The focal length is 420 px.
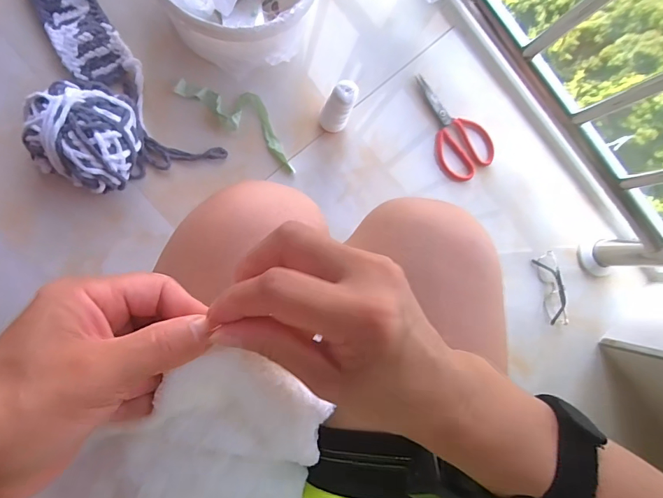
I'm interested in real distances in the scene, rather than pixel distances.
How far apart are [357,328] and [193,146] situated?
548 mm

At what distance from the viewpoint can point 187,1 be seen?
55.8 centimetres

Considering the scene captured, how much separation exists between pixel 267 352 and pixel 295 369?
1.4 cm

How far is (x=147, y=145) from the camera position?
61.7 cm

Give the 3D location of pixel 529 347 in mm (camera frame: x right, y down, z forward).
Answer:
(353, 177, 745)

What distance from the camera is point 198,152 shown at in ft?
2.07

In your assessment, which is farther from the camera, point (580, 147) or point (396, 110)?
point (396, 110)

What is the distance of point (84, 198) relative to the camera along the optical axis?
2.049 feet

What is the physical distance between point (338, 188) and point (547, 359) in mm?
477

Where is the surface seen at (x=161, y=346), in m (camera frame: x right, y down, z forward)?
(-0.072, 0.041, 0.176)

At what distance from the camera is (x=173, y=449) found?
0.23 meters

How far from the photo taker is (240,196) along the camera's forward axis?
26.5 centimetres

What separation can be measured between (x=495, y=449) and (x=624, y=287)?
0.77 metres

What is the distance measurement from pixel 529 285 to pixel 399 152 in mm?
441

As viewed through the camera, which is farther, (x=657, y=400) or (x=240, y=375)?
(x=657, y=400)

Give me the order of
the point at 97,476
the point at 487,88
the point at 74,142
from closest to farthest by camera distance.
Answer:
the point at 97,476 → the point at 74,142 → the point at 487,88

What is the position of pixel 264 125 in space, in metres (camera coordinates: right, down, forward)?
(-0.104, -0.192, 0.649)

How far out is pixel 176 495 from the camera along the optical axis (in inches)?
9.21

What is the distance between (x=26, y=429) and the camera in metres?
0.15

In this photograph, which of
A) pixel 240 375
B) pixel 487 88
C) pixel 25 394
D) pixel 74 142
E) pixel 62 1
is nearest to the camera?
pixel 25 394

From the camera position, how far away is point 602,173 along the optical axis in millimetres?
604

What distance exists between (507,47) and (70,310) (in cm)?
63.7

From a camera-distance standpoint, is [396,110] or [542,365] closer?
[542,365]
